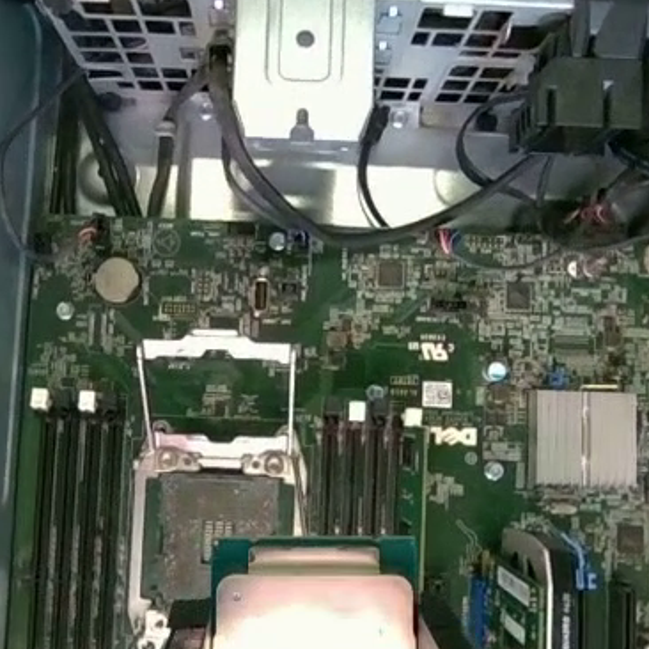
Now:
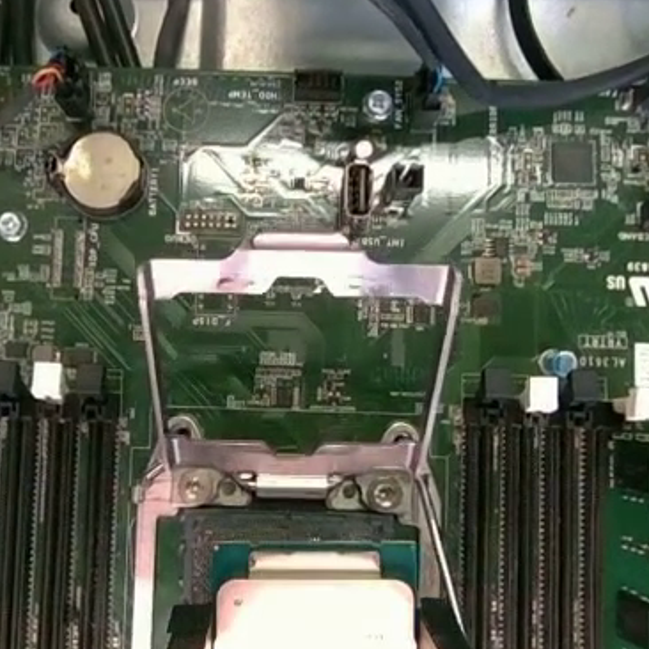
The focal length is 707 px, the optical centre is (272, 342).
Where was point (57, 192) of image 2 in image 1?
[91, 290]
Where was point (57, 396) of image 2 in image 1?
[92, 409]
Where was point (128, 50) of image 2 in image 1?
[132, 200]
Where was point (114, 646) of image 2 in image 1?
[121, 550]
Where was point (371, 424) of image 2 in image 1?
[268, 426]
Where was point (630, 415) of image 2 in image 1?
[405, 423]
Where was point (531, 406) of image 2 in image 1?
[350, 418]
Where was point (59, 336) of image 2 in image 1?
[91, 374]
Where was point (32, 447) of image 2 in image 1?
[76, 437]
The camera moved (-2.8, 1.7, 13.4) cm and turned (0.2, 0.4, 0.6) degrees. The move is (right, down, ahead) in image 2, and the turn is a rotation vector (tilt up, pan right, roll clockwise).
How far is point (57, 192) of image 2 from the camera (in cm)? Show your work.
Match in image 1: (91, 290)
Lens distortion: small
Corrected for the turn = (91, 290) rotated by (-0.2, -0.4, -0.6) degrees = (85, 294)
Parallax in y = 294 − 192 = 102 px
Pixels from centre = 294 − 342 = -48 px
Depth = (focal length × move down − pixels from centre × move ahead) / parallax = (707 × 1.7 − (-48) × 13.4) / 102 = (1201.9 − (-643.2)) / 102 = 1845.1 / 102 = 18.1 cm
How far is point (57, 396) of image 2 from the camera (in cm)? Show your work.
Match in image 1: (92, 409)
Lens distortion: small
Corrected for the turn = (92, 409) rotated by (-0.2, -0.4, -0.6) degrees = (87, 414)
Parallax in x = 87 − 57 = 30 px
Pixels from centre = 87 − 272 = -185 px
Depth = (focal length × move right − pixels from centre × move ahead) / parallax = (707 × (-2.8) − (-185) × 13.4) / 30 = (-1979.6 − (-2479)) / 30 = 499.4 / 30 = 16.6 cm
